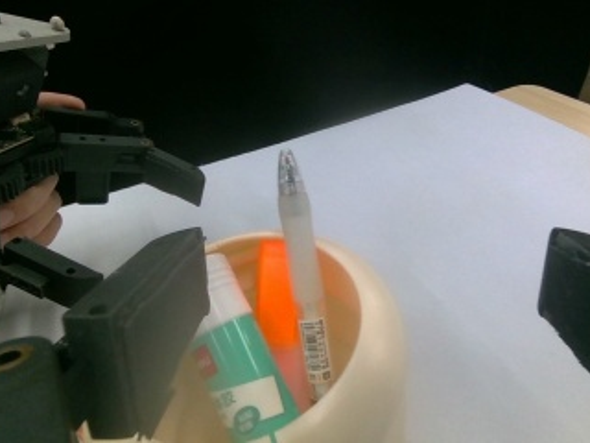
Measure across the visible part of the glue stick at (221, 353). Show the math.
True size ~ 2.3 cm
Endpoints: (198, 365), (261, 335)
Size in pixels = sqrt((261 - 198)**2 + (365 - 335)**2) = 70 px
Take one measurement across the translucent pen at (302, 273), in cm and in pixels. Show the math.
True size ~ 1.1 cm
Endpoints: (289, 276), (319, 271)
Size in pixels = sqrt((319 - 289)**2 + (276 - 271)**2) = 30 px
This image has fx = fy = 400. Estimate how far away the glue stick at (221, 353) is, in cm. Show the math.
Distance = focal length * true size / size in pixels = 400 * 2.3 / 70 = 13.1 cm
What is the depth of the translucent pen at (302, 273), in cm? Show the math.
Distance = focal length * true size / size in pixels = 400 * 1.1 / 30 = 14.7 cm
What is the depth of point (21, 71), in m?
0.194
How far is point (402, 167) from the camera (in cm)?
37.0
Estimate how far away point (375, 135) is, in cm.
42.3
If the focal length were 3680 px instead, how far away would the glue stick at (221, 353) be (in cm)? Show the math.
Distance = focal length * true size / size in pixels = 3680 * 2.3 / 70 = 120.9 cm
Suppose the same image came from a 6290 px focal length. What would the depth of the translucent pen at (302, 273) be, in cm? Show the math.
Distance = focal length * true size / size in pixels = 6290 * 1.1 / 30 = 230.6 cm
